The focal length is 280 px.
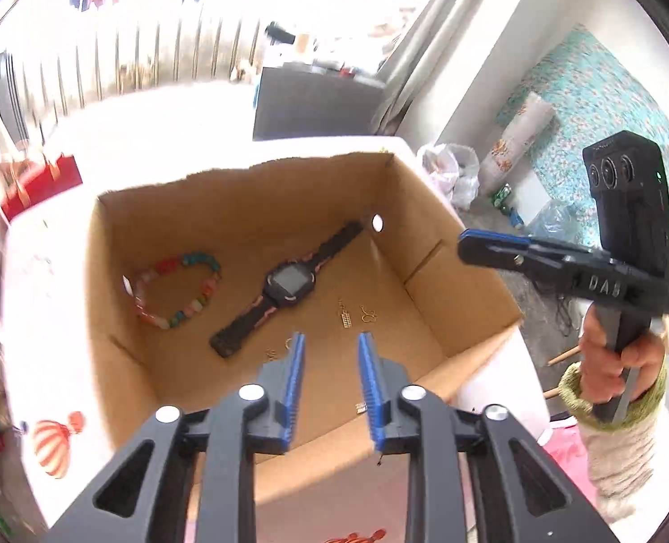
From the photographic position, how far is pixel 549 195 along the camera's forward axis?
1324mm

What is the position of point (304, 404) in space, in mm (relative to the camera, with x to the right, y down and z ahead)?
(-25, 112, 212)

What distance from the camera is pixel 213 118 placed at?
51.69 inches

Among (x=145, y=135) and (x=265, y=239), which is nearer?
(x=265, y=239)

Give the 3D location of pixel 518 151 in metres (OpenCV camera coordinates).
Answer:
(1.142, -0.740, 1.313)

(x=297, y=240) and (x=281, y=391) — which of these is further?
(x=297, y=240)

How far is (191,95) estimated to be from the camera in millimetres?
1418

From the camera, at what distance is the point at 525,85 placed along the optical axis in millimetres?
1127

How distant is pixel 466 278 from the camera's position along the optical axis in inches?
9.13

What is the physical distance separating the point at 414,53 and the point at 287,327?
158.7 cm

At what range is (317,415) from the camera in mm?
210

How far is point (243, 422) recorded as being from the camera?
6.4 centimetres

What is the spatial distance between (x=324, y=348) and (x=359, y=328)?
0.042 m

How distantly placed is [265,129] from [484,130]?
4.519ft

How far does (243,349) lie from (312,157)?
0.580 ft

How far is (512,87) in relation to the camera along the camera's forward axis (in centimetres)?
117.6

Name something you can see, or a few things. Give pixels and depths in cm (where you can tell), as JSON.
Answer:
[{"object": "open cardboard box", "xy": [462, 297], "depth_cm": 24.0}, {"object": "black watch", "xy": [290, 283], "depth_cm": 24.8}, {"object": "bed", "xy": [597, 109]}]

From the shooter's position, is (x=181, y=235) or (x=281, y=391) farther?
(x=181, y=235)
